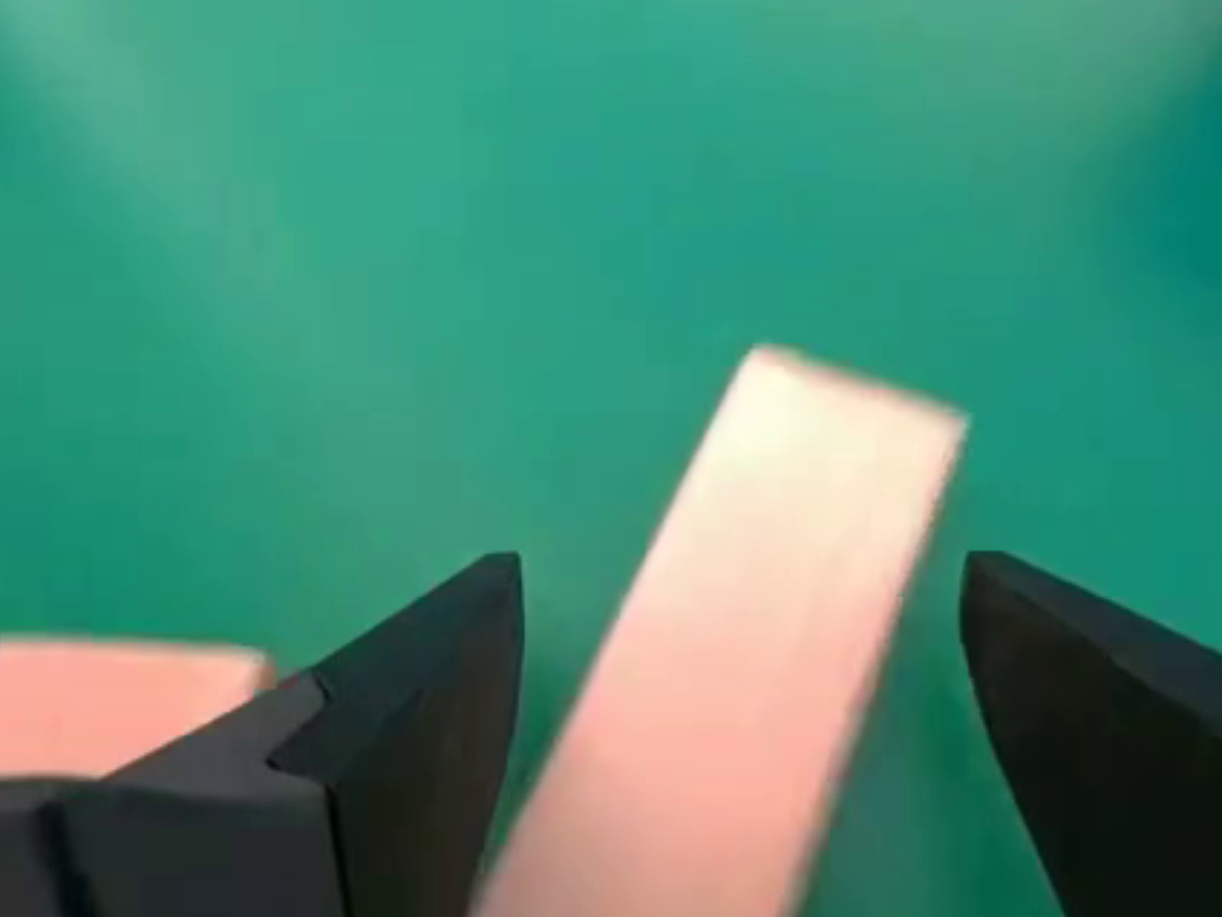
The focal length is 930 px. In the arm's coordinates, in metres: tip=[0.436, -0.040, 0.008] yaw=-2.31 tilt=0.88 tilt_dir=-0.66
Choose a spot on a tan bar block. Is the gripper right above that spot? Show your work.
Tan bar block: pixel (733, 630)
Going straight down, the gripper lands at: (740, 594)
Error right in the image ≈ -0.002 m
Error up in the image ≈ -0.004 m
Image right, in the arm's axes = (cos(yaw), sin(yaw)) = (cos(-2.31), sin(-2.31)) = (-0.674, -0.739)
Image up, in the arm's axes = (-sin(yaw), cos(yaw)) = (0.739, -0.674)
Move = error right × image right + error up × image up = -0.002 × (-0.674, -0.739) + (-0.004) × (0.739, -0.674) = (-0.002, 0.004) m
New position = tip + move = (0.436, -0.040) + (-0.002, 0.004) = (0.434, -0.036) m
Length of the move = √((-0.002)² + 0.004²) = 0.004 m
Lined up (within 0.02 m)? 0.004 < 0.02, so yes
